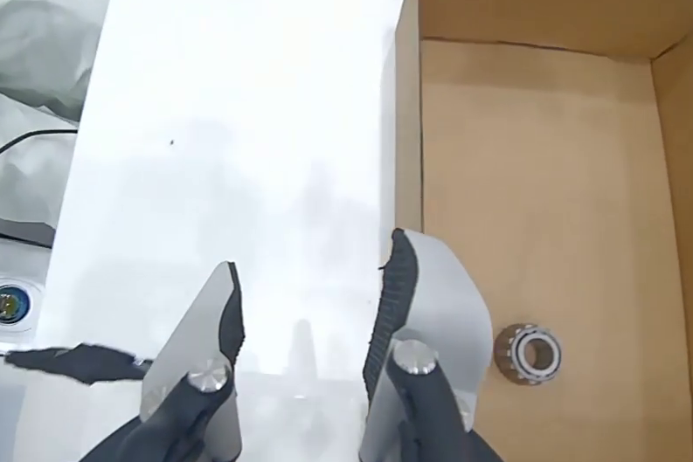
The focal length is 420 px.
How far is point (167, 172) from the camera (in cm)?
28.4
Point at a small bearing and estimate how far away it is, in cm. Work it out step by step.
Pixel: (528, 354)
Edge pixels: (527, 323), (527, 385)
Size in pixels = 385 - 323 = 62 px
True size ≈ 3.7 cm
Depth = focal length × true size / size in pixels = 420 × 3.7 / 62 = 25.1 cm
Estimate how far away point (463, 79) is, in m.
0.295
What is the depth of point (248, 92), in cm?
29.6
